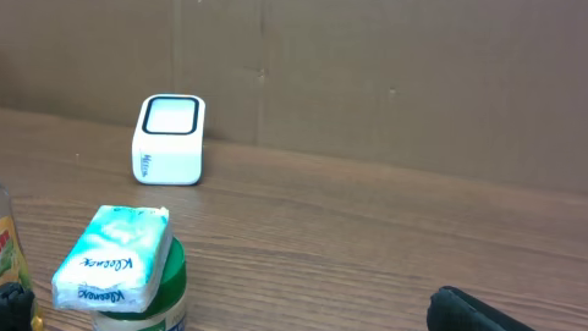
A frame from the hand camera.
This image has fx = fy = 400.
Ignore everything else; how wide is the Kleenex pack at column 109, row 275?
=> 55 millimetres
